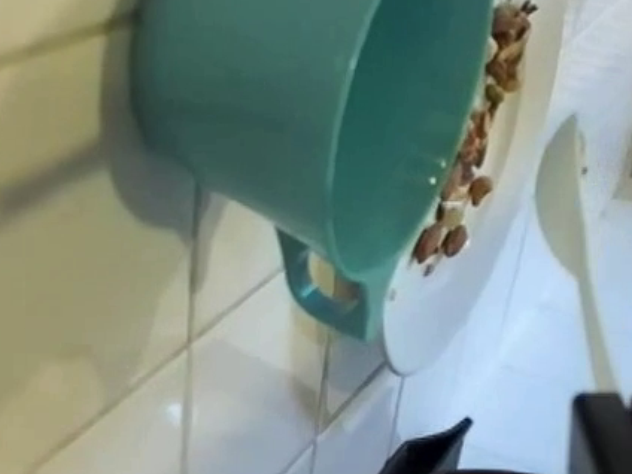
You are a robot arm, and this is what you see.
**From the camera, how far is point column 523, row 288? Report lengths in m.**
0.859m

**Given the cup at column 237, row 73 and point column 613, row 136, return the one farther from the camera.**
point column 613, row 136

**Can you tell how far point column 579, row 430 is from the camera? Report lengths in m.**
0.154m

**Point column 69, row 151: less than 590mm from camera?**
yes

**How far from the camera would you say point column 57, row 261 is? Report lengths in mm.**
272mm

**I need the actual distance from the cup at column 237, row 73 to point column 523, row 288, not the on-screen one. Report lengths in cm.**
64.0cm

